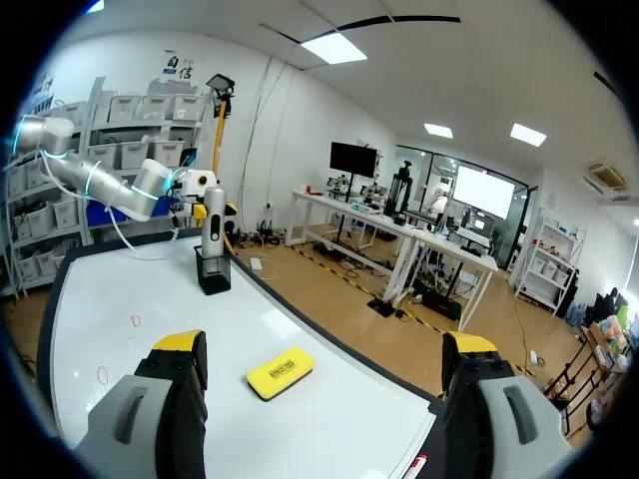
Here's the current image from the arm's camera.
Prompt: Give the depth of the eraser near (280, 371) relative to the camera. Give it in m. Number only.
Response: 0.27

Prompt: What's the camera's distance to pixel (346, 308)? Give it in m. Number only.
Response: 1.79

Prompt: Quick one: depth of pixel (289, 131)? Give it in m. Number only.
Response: 2.77

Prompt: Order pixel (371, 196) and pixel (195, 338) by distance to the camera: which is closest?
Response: pixel (195, 338)

